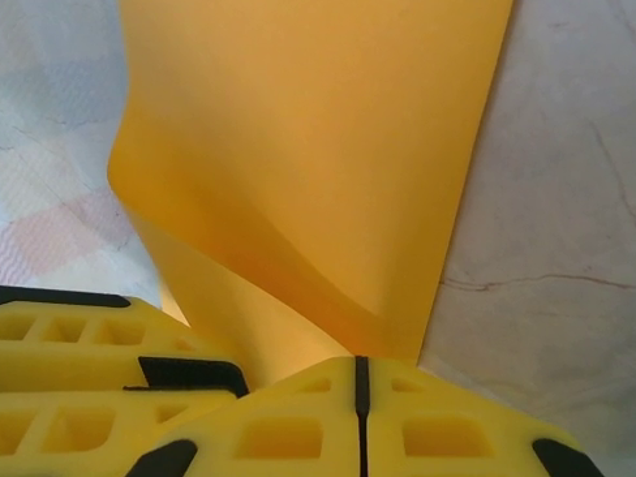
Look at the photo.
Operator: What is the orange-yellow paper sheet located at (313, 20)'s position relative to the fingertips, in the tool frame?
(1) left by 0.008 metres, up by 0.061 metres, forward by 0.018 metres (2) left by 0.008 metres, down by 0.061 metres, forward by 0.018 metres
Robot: 1
